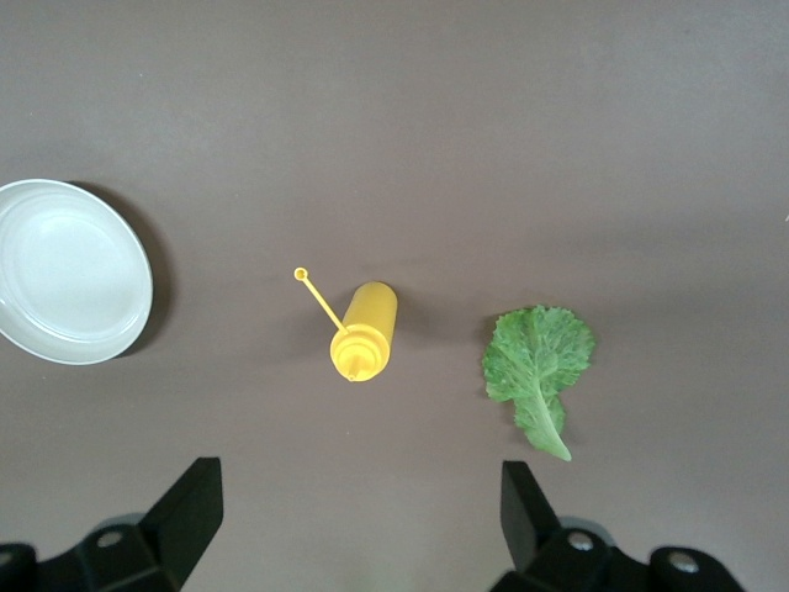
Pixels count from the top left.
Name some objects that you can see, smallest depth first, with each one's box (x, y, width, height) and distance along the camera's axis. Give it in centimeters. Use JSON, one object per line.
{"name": "yellow squeeze bottle", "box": [295, 268, 102, 113], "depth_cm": 36.3}
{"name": "green lettuce leaf", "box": [482, 306, 112, 154], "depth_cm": 49.3}
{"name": "white plate", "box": [0, 180, 153, 185], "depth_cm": 51.4}

